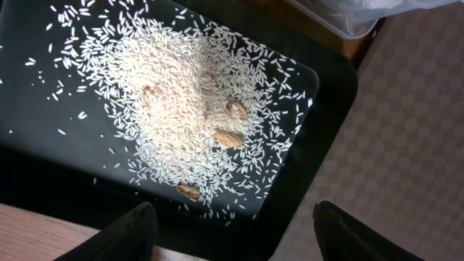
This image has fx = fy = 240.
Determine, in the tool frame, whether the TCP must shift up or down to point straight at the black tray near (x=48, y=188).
down
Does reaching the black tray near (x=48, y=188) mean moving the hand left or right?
left
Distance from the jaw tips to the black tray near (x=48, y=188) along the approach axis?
~72 millimetres
